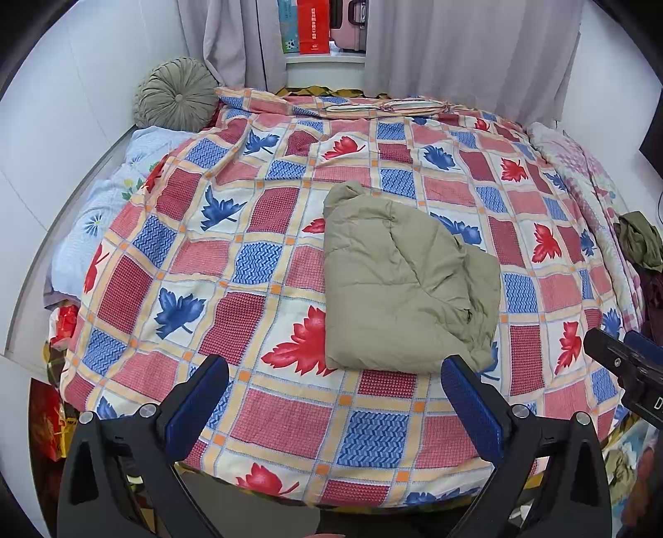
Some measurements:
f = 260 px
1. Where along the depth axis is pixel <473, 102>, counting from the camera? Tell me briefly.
Roughly 84.1 cm.
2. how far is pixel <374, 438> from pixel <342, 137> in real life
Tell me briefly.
Looks like 77.4 cm.
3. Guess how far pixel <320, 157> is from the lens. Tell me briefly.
Pixel <320, 157> sits about 64.7 cm away.
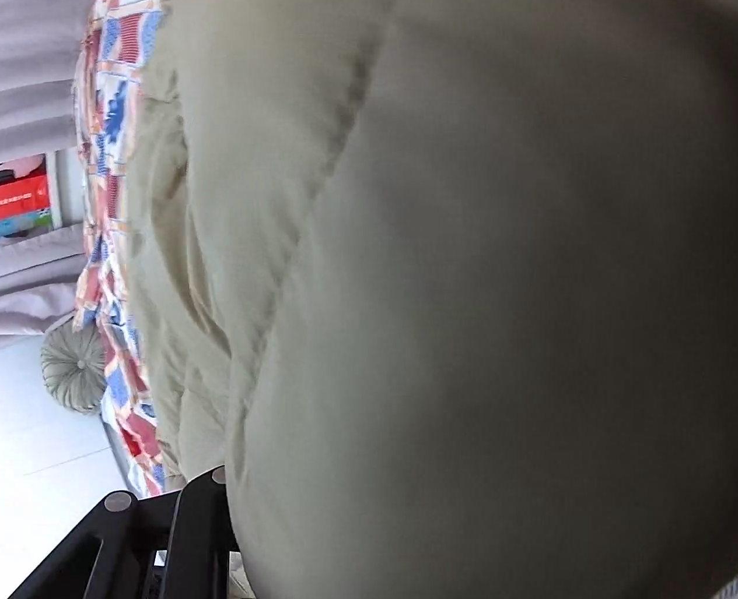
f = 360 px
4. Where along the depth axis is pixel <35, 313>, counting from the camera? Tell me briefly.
Roughly 87.1 cm.
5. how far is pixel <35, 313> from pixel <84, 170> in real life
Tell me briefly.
Looks like 67.2 cm.
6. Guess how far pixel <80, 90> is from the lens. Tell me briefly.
Pixel <80, 90> sits about 52.8 cm away.
